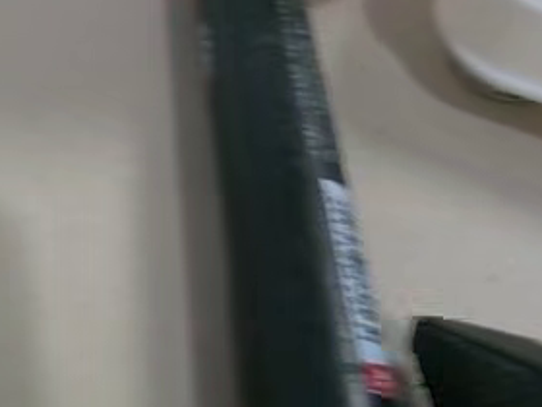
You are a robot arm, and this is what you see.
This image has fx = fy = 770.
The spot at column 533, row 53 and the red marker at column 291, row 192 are four centimetres apart.
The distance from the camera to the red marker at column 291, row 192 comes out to ten centimetres.
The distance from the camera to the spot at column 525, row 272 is twelve centimetres.
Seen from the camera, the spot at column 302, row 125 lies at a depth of eleven centimetres.
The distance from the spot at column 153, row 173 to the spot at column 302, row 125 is two centimetres.
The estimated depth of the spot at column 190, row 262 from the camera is eleven centimetres.
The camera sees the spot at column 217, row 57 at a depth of twelve centimetres.
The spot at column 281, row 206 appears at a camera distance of ten centimetres.
